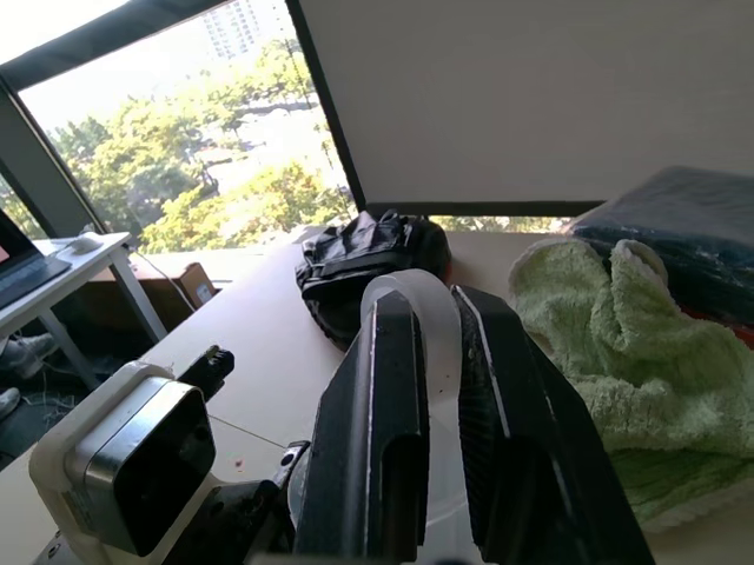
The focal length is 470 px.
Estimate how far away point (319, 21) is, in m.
0.765
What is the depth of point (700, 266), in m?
0.369
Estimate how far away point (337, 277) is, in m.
0.516
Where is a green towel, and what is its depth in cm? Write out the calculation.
Pixel: (663, 377)
Edge pixels: (581, 241), (728, 492)
Span in the image = √((728 − 581)² + (492 − 241)²) = 291 px
Physical span ≈ 22.1 cm
Distance = focal length × physical span / span in the image = 470 × 22.1 / 291 = 35.7 cm
